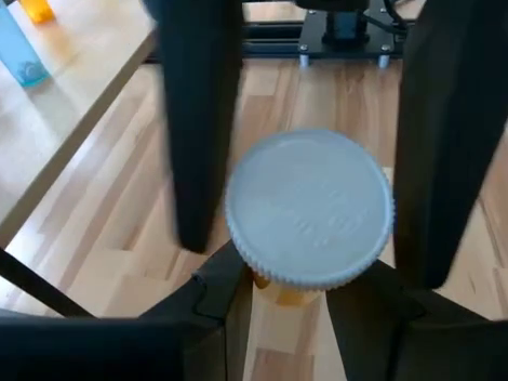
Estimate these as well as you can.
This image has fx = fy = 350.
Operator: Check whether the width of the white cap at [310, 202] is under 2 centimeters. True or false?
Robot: False
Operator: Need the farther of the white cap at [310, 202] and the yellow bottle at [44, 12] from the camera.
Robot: yellow bottle
